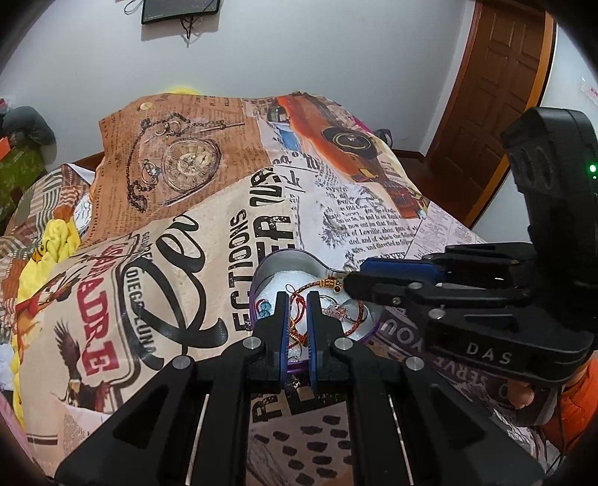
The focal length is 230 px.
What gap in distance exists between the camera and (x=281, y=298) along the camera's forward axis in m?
0.115

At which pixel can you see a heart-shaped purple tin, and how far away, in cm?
(287, 261), 19.0 cm

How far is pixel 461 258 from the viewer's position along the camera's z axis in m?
0.123

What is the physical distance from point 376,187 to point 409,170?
5.775 feet

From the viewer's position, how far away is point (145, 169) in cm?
36.5

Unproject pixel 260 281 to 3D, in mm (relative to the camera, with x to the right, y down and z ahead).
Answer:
(-30, 31, 171)

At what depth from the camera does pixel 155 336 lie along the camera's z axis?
15.6cm

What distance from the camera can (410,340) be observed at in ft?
0.550

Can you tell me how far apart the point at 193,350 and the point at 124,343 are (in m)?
0.065

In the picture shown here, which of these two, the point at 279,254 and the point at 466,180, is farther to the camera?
the point at 466,180

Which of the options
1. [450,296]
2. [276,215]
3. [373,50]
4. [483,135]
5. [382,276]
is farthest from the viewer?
[483,135]

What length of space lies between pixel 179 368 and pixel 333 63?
1.576m

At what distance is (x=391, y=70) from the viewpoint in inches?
48.21

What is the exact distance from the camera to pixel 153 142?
0.375m

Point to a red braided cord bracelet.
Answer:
[332,286]

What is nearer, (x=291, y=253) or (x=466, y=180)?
(x=291, y=253)

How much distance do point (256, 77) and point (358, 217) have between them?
1.237 meters

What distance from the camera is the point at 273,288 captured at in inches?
6.83

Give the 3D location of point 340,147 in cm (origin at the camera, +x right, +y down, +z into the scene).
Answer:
(10.9, -24.8, 57.5)

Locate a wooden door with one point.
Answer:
(496, 94)

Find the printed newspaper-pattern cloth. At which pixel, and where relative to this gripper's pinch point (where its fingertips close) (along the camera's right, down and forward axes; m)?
(209, 209), offset (-0.113, -0.074, 0.139)
